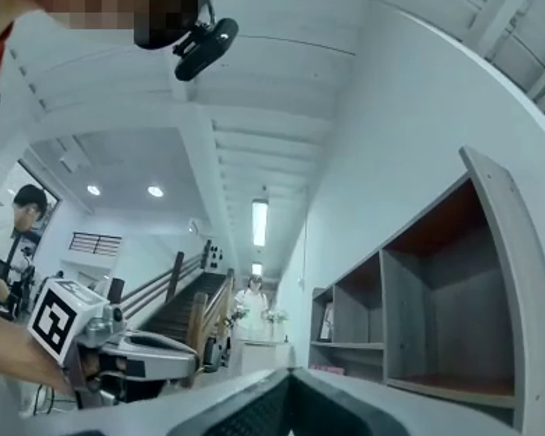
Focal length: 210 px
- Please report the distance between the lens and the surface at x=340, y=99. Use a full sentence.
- The surface at x=340, y=99 lies at roughly 1.66 m from the camera.
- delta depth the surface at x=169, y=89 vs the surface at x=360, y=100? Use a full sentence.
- The extra depth of the surface at x=169, y=89 over the surface at x=360, y=100 is 0.66 m.
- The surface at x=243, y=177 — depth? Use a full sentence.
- In camera coordinates, the surface at x=243, y=177 has a depth of 2.77 m.
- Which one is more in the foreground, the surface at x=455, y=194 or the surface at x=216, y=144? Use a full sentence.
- For the surface at x=455, y=194 versus the surface at x=216, y=144, closer to the camera is the surface at x=455, y=194.
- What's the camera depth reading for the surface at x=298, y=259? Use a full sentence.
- The distance from the camera to the surface at x=298, y=259 is 2.45 m.
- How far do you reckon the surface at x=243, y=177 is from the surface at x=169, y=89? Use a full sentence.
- The vector from the surface at x=243, y=177 to the surface at x=169, y=89 has a length of 1.31 m.
